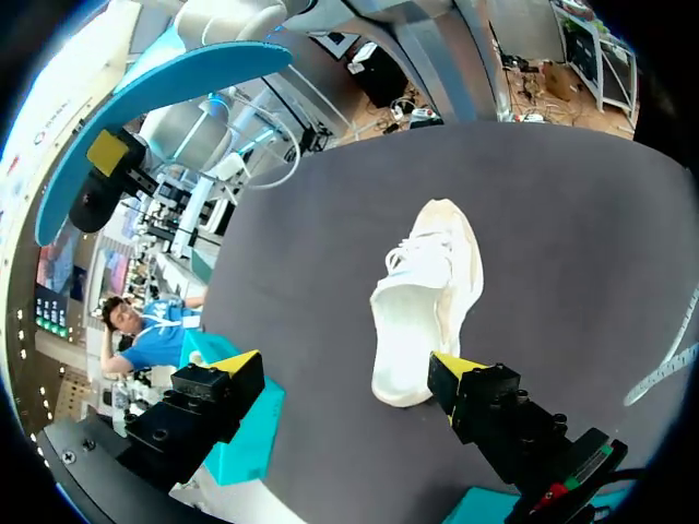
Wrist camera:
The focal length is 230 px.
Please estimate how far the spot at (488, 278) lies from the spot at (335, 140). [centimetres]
219.8cm
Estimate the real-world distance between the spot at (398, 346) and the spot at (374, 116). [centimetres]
219.1cm
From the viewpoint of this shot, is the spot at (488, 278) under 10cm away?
no
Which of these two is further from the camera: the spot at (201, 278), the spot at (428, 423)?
the spot at (201, 278)
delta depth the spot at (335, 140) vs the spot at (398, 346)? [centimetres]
179.1cm
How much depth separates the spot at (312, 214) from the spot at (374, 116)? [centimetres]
126.4cm
